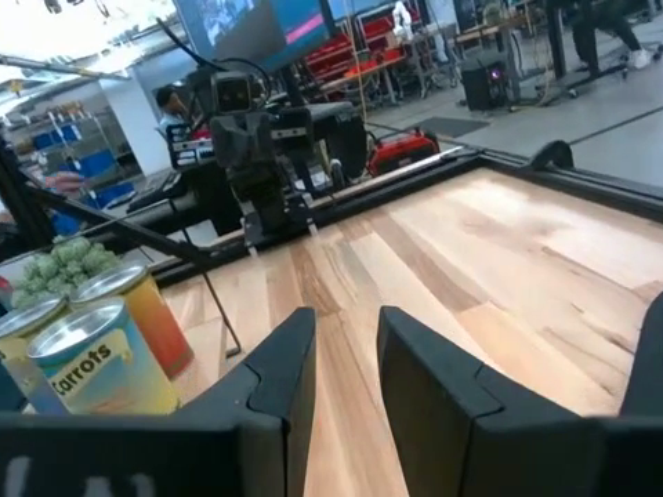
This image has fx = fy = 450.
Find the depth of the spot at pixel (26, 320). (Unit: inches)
13.6 in

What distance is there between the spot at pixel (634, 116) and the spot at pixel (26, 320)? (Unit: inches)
164.3 in

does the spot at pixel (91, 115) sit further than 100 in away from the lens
yes

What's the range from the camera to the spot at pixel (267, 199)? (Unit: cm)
74.5 cm

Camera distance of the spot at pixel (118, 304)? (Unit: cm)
31.1 cm

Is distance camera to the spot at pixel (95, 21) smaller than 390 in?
yes

